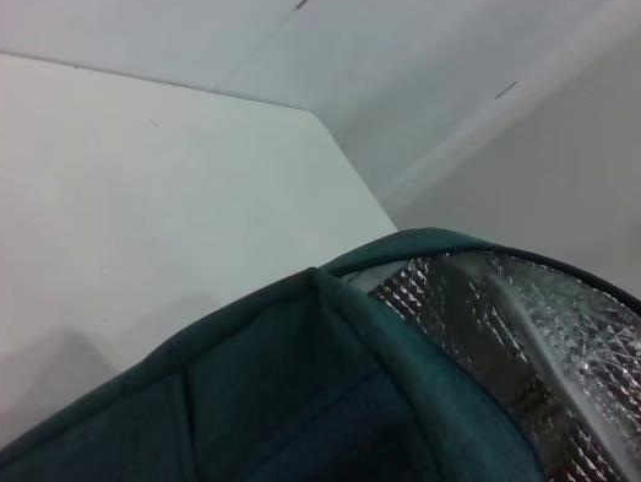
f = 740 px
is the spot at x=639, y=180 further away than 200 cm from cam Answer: No.
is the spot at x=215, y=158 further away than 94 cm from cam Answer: No.
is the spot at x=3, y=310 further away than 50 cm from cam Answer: No.
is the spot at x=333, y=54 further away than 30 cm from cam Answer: Yes.
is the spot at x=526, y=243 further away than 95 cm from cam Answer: Yes.
